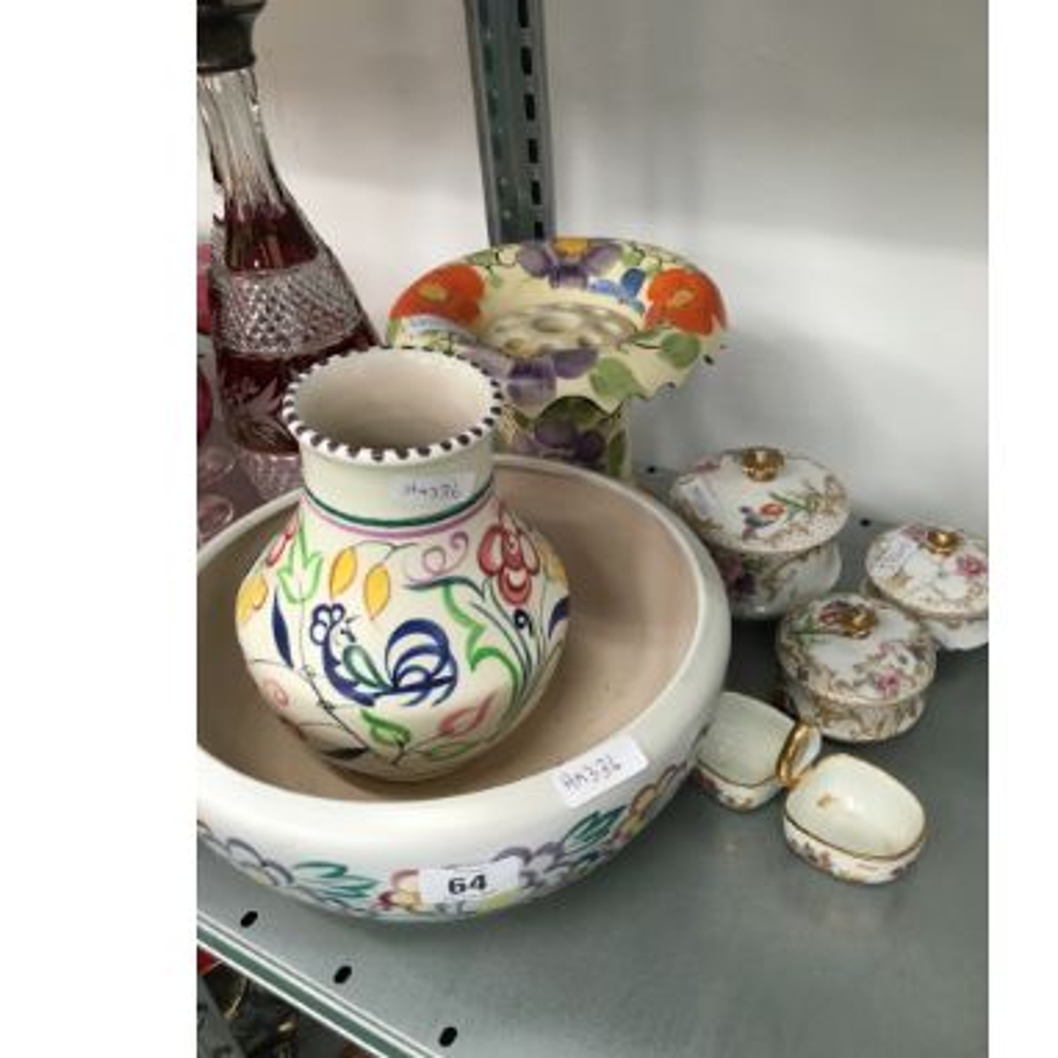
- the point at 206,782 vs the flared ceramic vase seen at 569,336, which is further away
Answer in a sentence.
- The flared ceramic vase seen at 569,336 lies farther out.
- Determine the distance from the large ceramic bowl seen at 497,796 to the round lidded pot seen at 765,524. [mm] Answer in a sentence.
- I get 333 mm.
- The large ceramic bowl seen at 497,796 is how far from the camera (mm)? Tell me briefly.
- Looks like 719 mm.
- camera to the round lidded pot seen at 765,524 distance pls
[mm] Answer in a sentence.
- It's 993 mm away.
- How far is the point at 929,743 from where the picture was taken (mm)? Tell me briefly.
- Around 946 mm.
